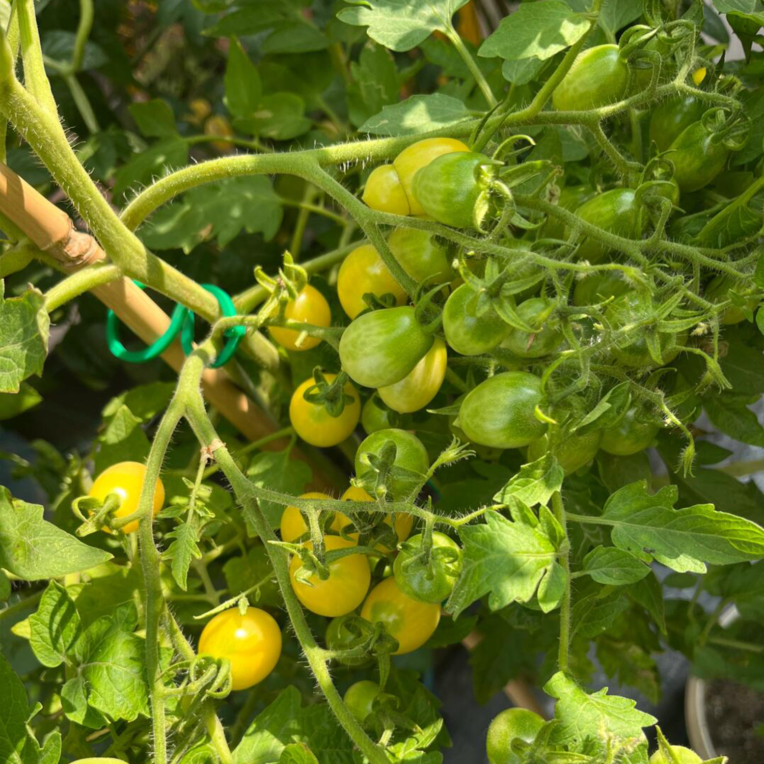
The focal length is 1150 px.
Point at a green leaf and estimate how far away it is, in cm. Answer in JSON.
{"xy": [216, 215], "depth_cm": 47.1}
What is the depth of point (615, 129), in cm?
39.0
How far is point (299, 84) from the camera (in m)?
0.518
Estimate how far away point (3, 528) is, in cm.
32.0
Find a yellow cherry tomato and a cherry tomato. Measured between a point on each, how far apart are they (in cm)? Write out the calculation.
Yellow cherry tomato: at (244, 644), depth ≈ 36.1 cm
Cherry tomato: at (383, 346), depth ≈ 32.2 cm
Difference in the image plane ≈ 10.2 cm
Depth difference = 36.1 - 32.2 = 3.9 cm
Distance = √(difference in the image plane² + depth difference²) = √(10.2² + 3.9²) = 10.9 cm
